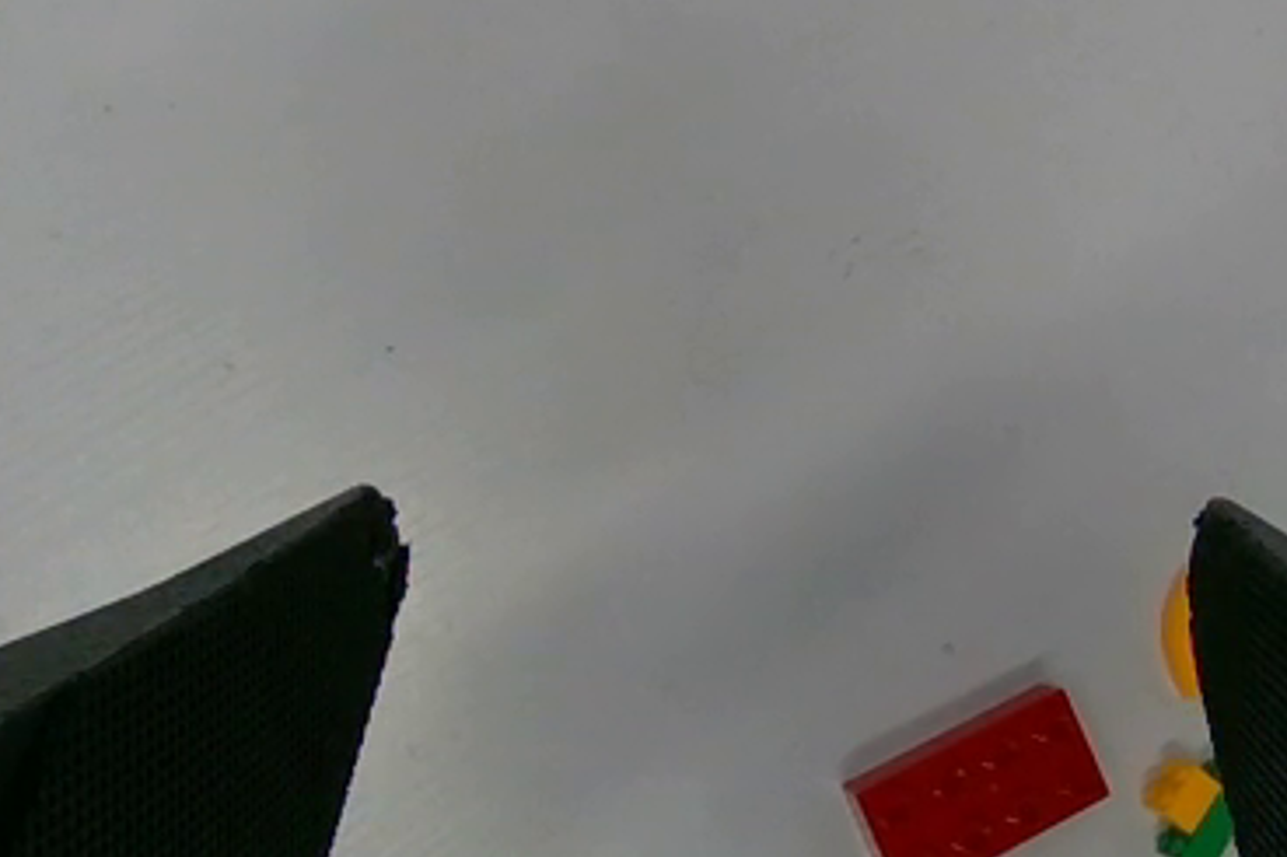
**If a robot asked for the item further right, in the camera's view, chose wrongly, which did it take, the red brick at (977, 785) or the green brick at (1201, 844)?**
the red brick

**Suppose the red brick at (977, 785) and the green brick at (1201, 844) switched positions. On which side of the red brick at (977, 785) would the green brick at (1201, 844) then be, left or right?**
left

